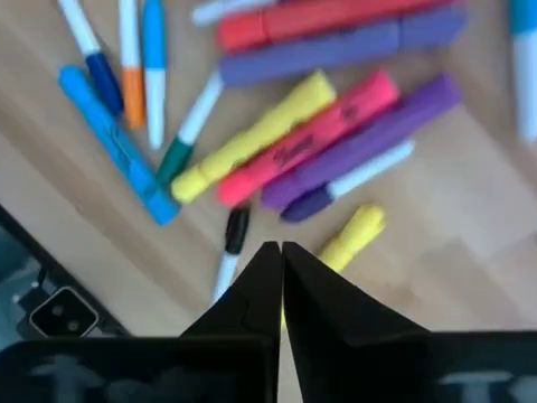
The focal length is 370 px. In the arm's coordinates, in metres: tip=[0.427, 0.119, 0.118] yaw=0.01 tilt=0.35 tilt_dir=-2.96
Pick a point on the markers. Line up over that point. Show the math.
Markers: at (323, 115)
Going straight down, the gripper lands at: (336, 158)
Gap right in the picture: about -0.009 m
Gap up in the picture: about 0.022 m
Picture right, in the arm's axes = (cos(yaw), sin(yaw)) = (cos(0.01), sin(0.01)) = (1.000, 0.010)
Picture up, in the arm's axes = (-sin(yaw), cos(yaw)) = (-0.010, 1.000)
Move = gap right * picture right + gap up * picture up = -0.009 * (1.000, 0.010) + 0.022 * (-0.010, 1.000) = (-0.009, 0.022) m
Goal = tip + move = (0.427, 0.119) + (-0.009, 0.022) = (0.418, 0.141) m
Distance to move = sqrt((-0.009)^2 + 0.022^2) = 0.024 m
Lined up before moving (within 0.02 m)? 0.024 >= 0.02, so no
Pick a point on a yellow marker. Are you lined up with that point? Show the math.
Yellow marker: at (352, 237)
Going straight down, the gripper lands at: (336, 158)
Gap right in the picture: about 0.015 m
Gap up in the picture: about -0.048 m
Picture right, in the arm's axes = (cos(yaw), sin(yaw)) = (cos(0.01), sin(0.01)) = (1.000, 0.010)
Picture up, in the arm's axes = (-sin(yaw), cos(yaw)) = (-0.010, 1.000)
Move = gap right * picture right + gap up * picture up = 0.015 * (1.000, 0.010) + (-0.048) * (-0.010, 1.000) = (0.015, -0.048) m
Goal = tip + move = (0.427, 0.119) + (0.015, -0.048) = (0.442, 0.071) m
Distance to move = sqrt(0.015^2 + (-0.048)^2) = 0.050 m
Lined up (within 0.02 m)? 0.050 >= 0.02, so no
